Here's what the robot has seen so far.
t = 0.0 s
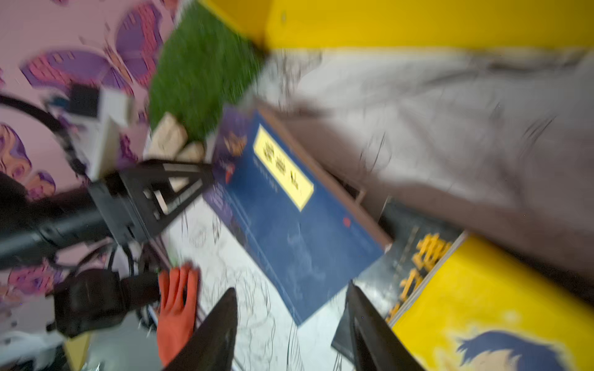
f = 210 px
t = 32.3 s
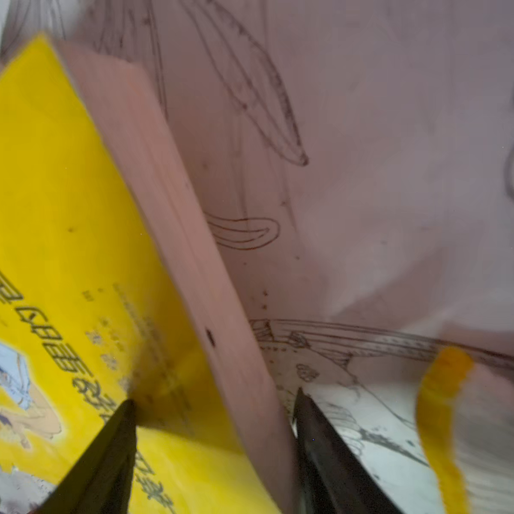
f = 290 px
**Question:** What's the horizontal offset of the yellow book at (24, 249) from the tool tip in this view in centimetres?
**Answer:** 4.9 to the left

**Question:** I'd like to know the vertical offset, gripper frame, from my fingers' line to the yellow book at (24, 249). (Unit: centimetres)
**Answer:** 5.3 up

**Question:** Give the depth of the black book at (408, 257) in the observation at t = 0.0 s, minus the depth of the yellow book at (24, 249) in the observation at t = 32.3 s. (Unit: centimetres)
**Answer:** 9.0

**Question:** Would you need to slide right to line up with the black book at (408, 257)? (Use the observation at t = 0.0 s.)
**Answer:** Yes.

